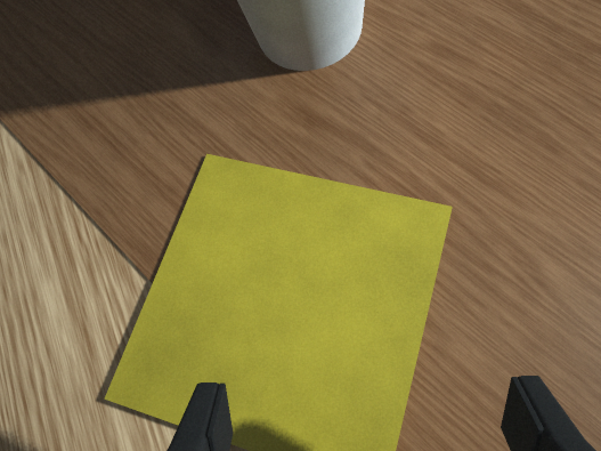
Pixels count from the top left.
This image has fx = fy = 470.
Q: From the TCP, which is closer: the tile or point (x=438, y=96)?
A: The tile.
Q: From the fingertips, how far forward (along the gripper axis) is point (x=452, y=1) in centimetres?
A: Roughly 16.8 cm.
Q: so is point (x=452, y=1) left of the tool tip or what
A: No.
